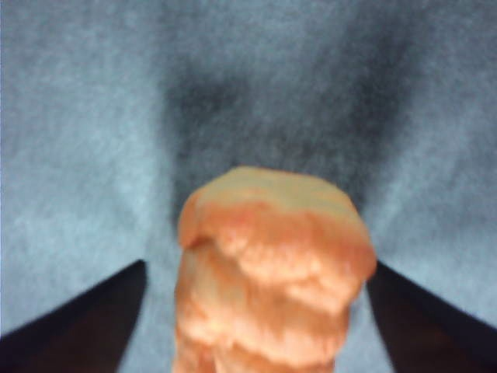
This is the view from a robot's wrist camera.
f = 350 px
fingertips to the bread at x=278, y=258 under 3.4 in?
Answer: yes
